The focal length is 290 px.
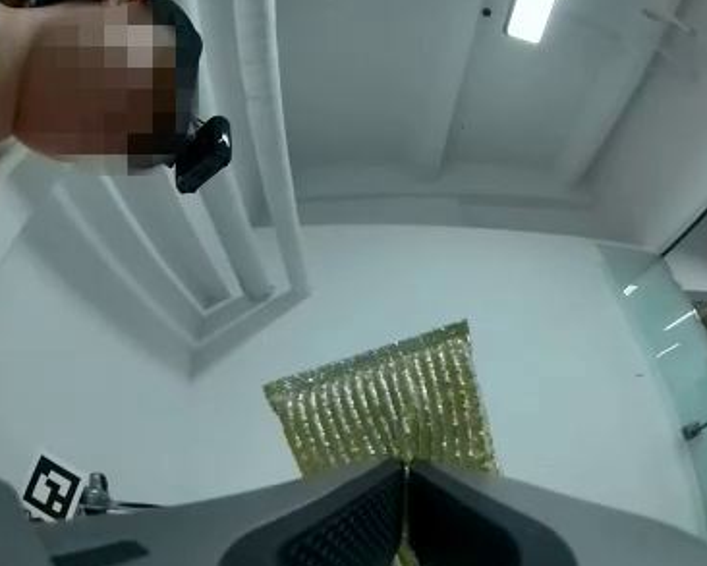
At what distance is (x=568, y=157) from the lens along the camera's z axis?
2.16 meters

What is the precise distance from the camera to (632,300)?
4.666 feet

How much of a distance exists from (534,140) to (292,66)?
2.00 metres

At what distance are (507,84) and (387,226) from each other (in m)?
1.48

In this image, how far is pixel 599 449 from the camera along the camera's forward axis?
0.92 metres

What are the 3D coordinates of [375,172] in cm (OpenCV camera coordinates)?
(15.7, -87.2, 227.3)

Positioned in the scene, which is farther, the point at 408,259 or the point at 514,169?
the point at 514,169

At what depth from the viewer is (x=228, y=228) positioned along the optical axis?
109.6 centimetres

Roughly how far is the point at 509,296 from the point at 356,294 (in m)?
0.83

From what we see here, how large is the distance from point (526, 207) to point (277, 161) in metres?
2.21

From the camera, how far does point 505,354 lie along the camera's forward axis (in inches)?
48.98

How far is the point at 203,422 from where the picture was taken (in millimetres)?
1095

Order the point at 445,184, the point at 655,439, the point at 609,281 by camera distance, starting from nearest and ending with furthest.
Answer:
the point at 655,439, the point at 609,281, the point at 445,184

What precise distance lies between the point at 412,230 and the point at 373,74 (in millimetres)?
1106

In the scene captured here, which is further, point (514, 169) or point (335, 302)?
point (514, 169)

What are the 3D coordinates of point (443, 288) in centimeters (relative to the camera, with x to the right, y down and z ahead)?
(46.7, 2.5, 147.7)

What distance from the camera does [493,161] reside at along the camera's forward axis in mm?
2350

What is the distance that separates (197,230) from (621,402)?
2180mm

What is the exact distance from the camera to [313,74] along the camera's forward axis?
178.0 centimetres

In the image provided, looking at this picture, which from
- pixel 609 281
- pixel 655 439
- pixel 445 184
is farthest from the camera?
pixel 445 184

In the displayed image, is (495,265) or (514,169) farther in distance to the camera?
(514,169)

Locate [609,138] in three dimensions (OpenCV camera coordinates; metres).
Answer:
(2.377, -1.525, 2.055)

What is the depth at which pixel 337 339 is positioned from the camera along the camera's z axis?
1310 mm
